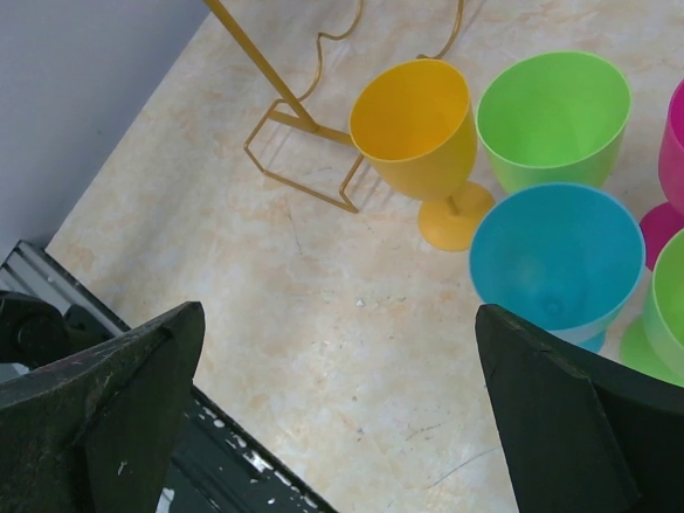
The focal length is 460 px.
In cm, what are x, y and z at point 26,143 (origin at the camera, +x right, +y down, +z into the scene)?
(-47.0, -16.9, 68.3)

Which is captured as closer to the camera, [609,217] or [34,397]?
[34,397]

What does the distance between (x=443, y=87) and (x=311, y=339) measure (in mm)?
264

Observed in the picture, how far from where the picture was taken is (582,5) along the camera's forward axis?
1.531 ft

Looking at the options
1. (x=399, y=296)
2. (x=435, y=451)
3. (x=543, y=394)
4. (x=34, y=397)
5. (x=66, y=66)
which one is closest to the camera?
(x=34, y=397)

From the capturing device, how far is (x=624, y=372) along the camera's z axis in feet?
0.296

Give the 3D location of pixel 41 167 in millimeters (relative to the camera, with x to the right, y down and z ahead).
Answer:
(-465, -138, 710)

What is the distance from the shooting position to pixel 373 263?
45.8cm

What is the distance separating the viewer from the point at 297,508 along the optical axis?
1.311 ft

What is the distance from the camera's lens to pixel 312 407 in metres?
0.430

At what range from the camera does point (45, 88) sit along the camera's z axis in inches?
26.49

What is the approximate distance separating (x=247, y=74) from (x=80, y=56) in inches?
10.52

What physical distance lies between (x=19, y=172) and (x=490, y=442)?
0.740 m

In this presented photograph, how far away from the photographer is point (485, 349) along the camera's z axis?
0.464 feet

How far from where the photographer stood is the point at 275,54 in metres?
0.641

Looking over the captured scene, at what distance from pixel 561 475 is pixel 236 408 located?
414 millimetres

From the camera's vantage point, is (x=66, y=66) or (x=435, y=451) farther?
(x=66, y=66)

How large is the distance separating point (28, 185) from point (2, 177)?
0.116 ft

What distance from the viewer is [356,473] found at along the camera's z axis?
39.2cm

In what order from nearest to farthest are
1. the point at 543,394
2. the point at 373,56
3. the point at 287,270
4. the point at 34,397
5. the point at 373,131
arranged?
the point at 34,397, the point at 543,394, the point at 373,131, the point at 287,270, the point at 373,56

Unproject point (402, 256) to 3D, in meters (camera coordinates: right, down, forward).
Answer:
(0.060, 0.000, 0.448)

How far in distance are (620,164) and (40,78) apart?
755 millimetres
